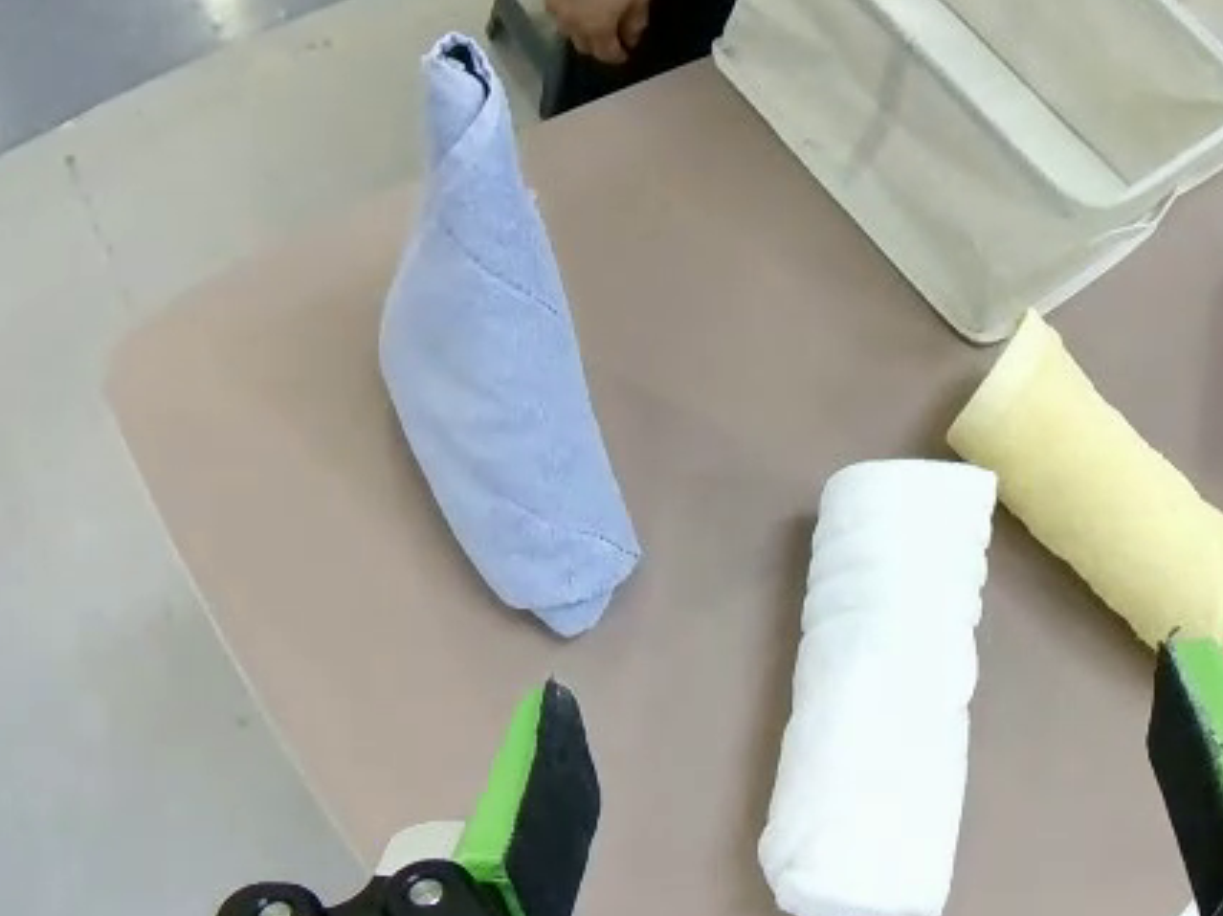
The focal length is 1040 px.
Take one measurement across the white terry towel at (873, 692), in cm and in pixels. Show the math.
True size ≈ 7.9 cm
Edges: (794, 681), (964, 706)
Apparent size = √((964 - 794)² + (706 - 681)²) = 172 px
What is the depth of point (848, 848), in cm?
40.5
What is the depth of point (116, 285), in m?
1.39
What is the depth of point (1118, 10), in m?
0.65
